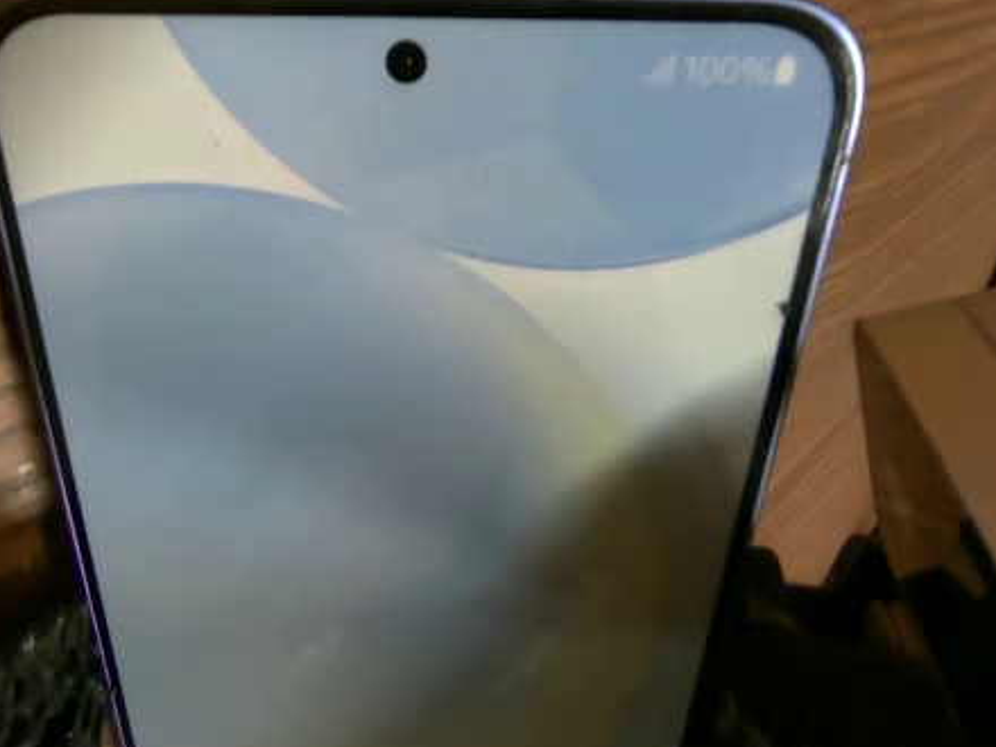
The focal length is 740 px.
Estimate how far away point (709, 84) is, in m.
0.064
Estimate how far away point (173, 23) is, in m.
0.062
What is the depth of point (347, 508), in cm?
8.3
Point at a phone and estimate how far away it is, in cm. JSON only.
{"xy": [413, 222], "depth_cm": 6.9}
